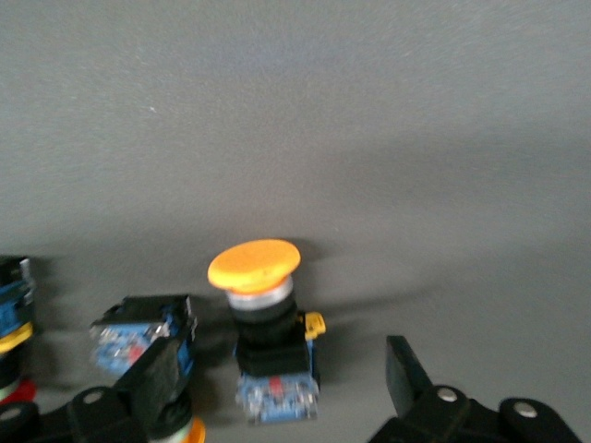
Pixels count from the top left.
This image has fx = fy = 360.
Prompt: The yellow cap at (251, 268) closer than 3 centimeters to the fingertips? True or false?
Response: false

